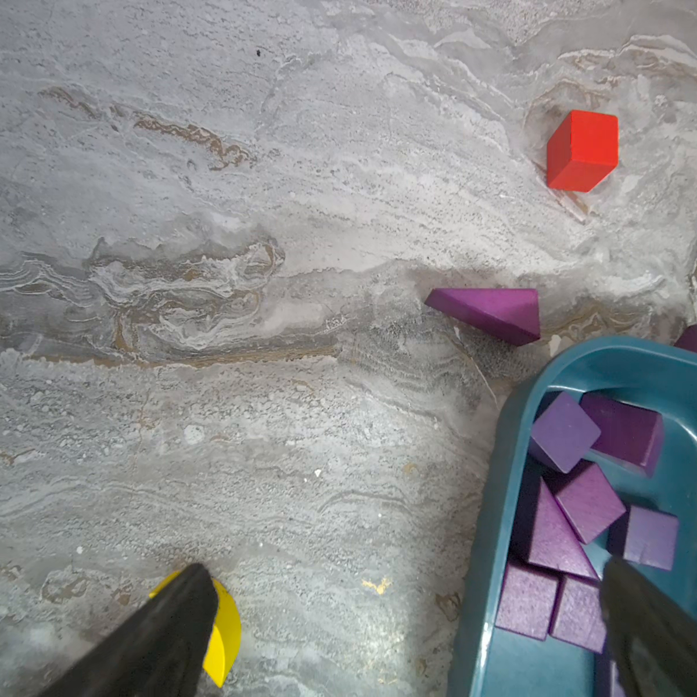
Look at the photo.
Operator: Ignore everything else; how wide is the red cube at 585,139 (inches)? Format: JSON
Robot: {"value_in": 1.5}
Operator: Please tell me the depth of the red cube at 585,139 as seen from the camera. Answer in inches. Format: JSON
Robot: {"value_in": 8.7}
